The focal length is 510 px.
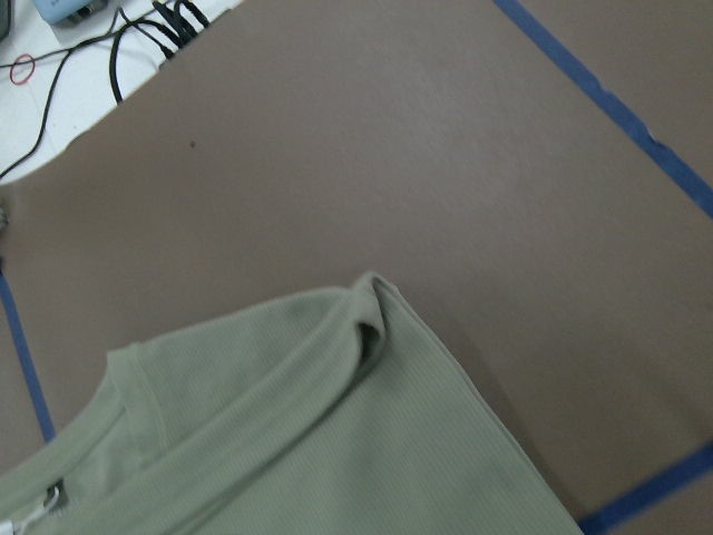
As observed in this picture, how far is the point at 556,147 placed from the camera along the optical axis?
0.279 m

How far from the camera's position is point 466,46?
0.311m

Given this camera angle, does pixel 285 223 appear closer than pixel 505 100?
No

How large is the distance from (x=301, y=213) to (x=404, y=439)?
0.146 meters

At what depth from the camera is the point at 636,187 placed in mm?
261

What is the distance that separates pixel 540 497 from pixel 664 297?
111 mm

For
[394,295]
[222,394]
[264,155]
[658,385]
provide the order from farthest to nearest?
[264,155], [222,394], [394,295], [658,385]

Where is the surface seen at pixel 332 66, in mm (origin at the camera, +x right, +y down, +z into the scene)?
(-17, -131, 339)

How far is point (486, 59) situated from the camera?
30.5 cm

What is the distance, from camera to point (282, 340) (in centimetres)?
30.0

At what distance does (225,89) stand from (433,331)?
8.91 inches

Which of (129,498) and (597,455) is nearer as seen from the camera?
(597,455)

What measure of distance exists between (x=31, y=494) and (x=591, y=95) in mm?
420

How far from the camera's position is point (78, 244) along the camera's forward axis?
37.3 cm

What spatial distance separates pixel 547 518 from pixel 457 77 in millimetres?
240

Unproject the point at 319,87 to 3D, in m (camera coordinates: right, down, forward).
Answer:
(-0.025, -0.117, 0.338)

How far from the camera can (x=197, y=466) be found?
0.298 meters

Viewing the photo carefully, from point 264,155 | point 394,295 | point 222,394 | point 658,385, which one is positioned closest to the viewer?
point 658,385

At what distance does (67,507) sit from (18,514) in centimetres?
4.2

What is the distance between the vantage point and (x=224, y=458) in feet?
0.964

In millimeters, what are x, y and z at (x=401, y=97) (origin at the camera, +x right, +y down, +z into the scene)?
(27, -103, 317)

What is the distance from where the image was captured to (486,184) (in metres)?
0.287

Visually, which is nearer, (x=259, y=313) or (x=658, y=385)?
(x=658, y=385)
